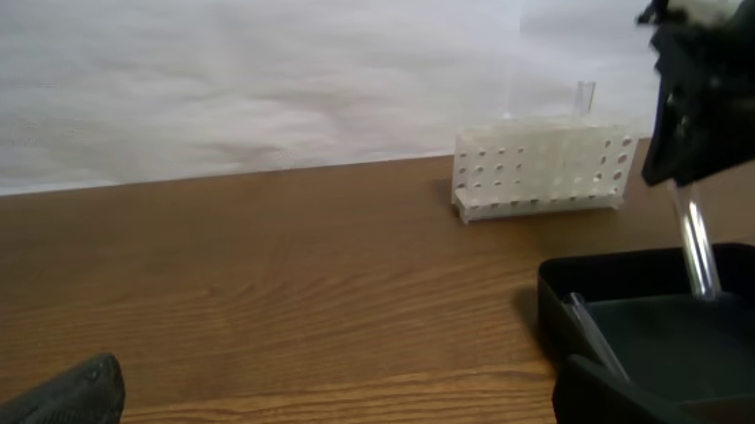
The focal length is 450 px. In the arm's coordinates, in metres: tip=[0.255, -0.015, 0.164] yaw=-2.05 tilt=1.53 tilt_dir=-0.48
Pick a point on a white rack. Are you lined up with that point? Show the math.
White rack: at (543, 170)
Spot straight below the gripper: below the picture
Offset right in the picture ≈ 0.187 m
Offset up in the picture ≈ 0.374 m
Picture right, in the arm's axes = (cos(yaw), sin(yaw)) = (cos(-2.05), sin(-2.05)) = (-0.461, -0.887)
Picture up, in the arm's axes = (-sin(yaw), cos(yaw)) = (0.887, -0.461)
Move = offset right × picture right + offset up × picture up = 0.187 × (-0.461, -0.887) + 0.374 × (0.887, -0.461) = (0.246, -0.338) m
Goal = tip + move = (0.255, -0.015) + (0.246, -0.338) = (0.501, -0.353) m
Distance to move = √(0.246² + (-0.338)²) = 0.418 m
Lined up (within 0.02 m)? 0.418 ≥ 0.02, so no
